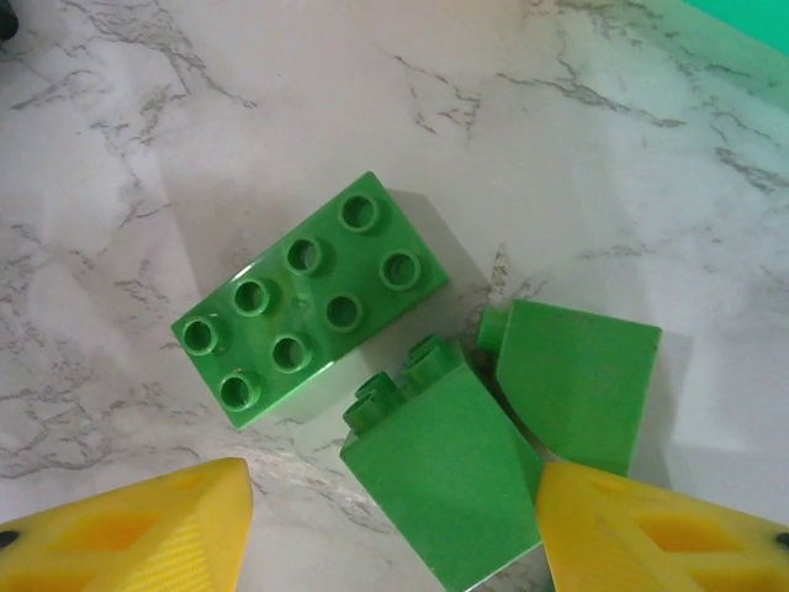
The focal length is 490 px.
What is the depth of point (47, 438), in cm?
14.8
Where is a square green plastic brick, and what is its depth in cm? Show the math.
Position in the image: (573, 369)
Opposite edges: (495, 368), (643, 402)
Size in the image = √((643 - 495)² + (402 - 368)²) = 152 px
Real size ≈ 2.8 cm
Depth = focal length · real size / size in the image = 490 · 2.8 / 152 = 9.0 cm
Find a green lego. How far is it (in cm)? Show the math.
Position in the image: (354, 265)
Opposite edges: (201, 376), (411, 224)
Size in the image = √((411 - 201)² + (376 - 224)²) = 259 px
Real size ≈ 6.2 cm
Depth = focal length · real size / size in the image = 490 · 6.2 / 259 = 11.7 cm
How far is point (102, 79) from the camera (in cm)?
14.4
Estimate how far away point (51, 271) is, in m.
0.147
